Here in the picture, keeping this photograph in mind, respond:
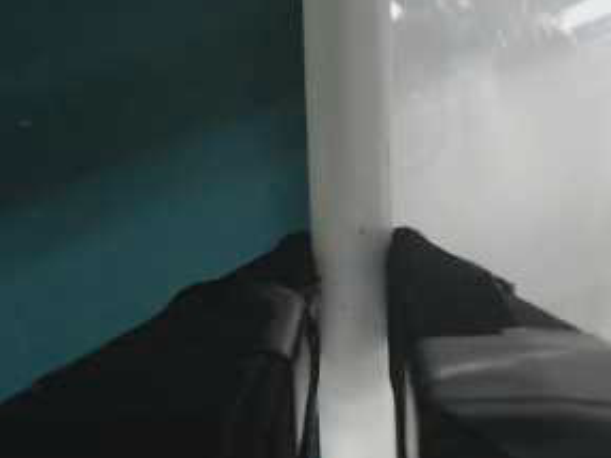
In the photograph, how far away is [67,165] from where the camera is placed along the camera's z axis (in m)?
0.145

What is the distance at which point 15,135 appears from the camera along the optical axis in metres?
0.139

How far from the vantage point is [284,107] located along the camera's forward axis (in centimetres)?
15.9

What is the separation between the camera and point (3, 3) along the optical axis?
131 mm

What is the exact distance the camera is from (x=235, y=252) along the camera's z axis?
169 mm

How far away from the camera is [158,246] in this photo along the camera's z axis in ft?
0.516

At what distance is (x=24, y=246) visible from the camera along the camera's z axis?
0.146m

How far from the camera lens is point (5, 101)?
0.137m
